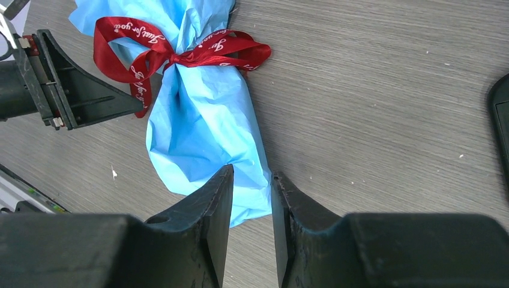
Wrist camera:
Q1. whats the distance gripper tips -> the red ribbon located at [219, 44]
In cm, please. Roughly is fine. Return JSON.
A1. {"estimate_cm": 19}

